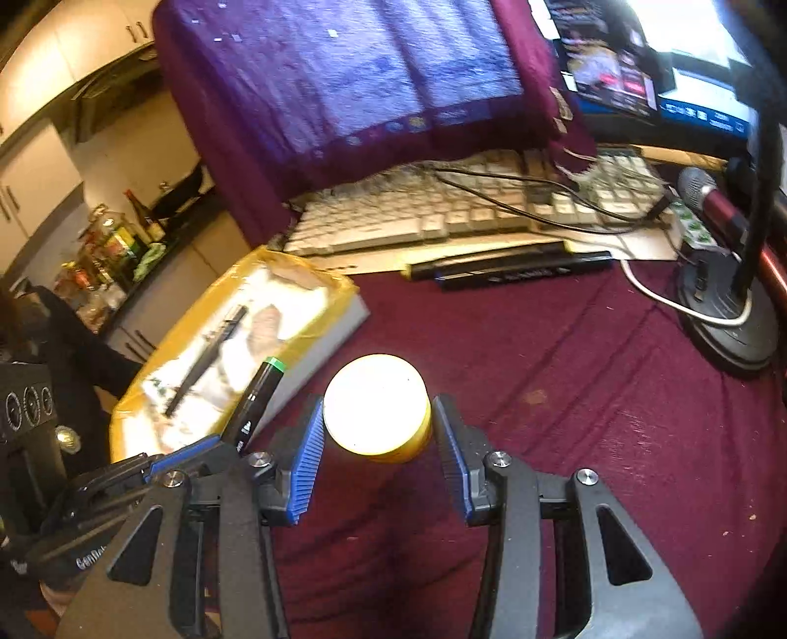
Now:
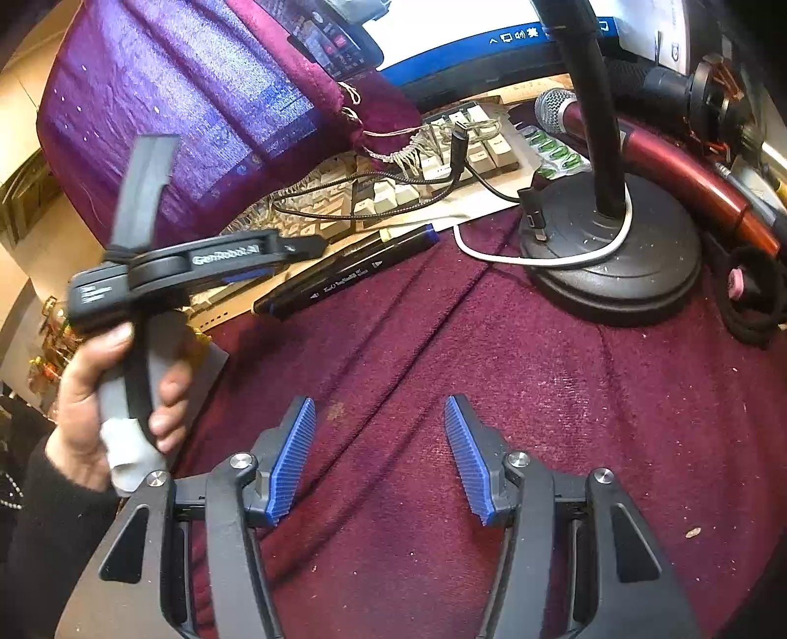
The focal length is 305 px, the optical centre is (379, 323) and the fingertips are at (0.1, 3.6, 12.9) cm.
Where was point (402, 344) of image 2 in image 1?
[592, 351]
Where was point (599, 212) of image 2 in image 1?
[731, 291]
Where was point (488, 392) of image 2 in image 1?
[657, 406]
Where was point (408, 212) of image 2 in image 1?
[586, 232]
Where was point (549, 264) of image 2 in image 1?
[704, 318]
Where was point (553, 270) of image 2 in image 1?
[705, 323]
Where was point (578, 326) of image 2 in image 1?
[710, 369]
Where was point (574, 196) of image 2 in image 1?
[721, 274]
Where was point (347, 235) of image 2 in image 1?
[519, 231]
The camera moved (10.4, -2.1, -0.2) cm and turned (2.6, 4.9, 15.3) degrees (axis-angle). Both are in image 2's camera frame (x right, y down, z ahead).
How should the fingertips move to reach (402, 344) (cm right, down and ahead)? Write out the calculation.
Same point in image 1: (592, 351)
Lens distortion: too large to triangulate
Depth by eye ≈ 16.1 cm
Right of the camera = (x - centre x) * depth / focal length = (402 - 379) * 16.1 / 305 = 1.2 cm
Down from the camera = (y - centre y) * depth / focal length = (344 - 323) * 16.1 / 305 = 1.1 cm
Offset = (right, down, depth) - fingertips = (1.2, 1.1, 16.1) - (0.1, 3.6, 12.9) = (1.1, -2.5, 3.2) cm
Is that point where the fingertips would close? no
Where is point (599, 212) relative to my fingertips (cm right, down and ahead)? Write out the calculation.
Same point in image 1: (731, 291)
Lens distortion: too large to triangulate
Depth by eye ≈ 11.4 cm
Right of the camera ≈ 10.9 cm
Down from the camera ≈ -5.5 cm
Offset = (right, down, depth) - fingertips = (10.9, -5.5, 11.4) - (0.1, 3.6, 12.9) = (10.8, -9.1, -1.5) cm
Is that point where the fingertips would close? no
